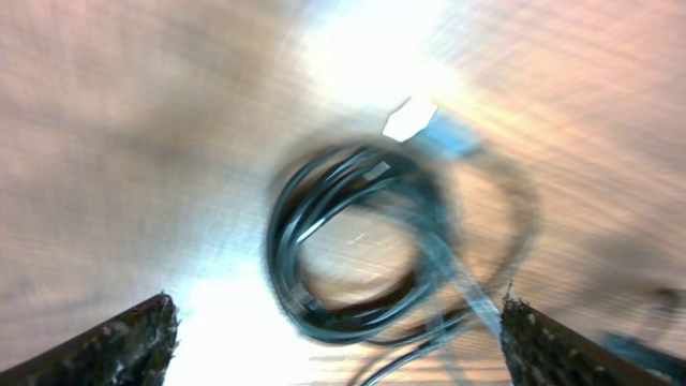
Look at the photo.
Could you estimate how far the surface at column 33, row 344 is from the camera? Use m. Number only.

0.188

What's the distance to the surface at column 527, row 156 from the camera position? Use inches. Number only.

7.9

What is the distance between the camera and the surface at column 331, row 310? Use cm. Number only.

21.4

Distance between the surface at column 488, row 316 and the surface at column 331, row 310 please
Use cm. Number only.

11.0

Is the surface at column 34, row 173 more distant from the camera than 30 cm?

No

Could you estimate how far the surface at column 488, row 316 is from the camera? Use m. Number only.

0.237

